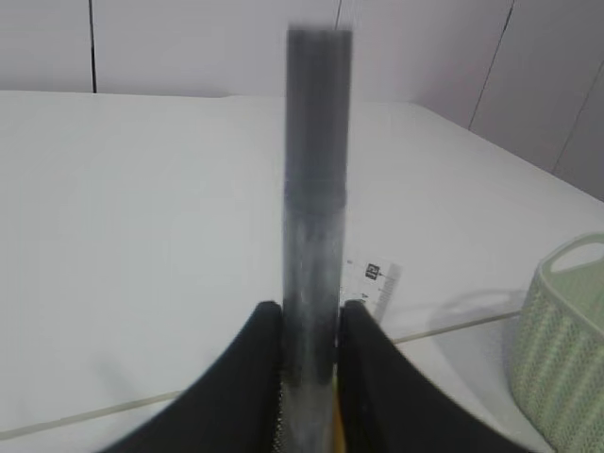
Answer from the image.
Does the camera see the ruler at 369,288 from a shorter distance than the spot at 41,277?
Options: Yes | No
Yes
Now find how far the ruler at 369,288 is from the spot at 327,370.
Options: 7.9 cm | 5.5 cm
5.5 cm
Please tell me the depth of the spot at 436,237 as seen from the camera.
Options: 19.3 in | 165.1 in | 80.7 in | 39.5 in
19.3 in
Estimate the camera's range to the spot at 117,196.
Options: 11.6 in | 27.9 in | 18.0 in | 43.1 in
18.0 in
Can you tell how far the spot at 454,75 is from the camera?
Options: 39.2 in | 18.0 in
39.2 in
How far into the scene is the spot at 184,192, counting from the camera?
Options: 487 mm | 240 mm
487 mm
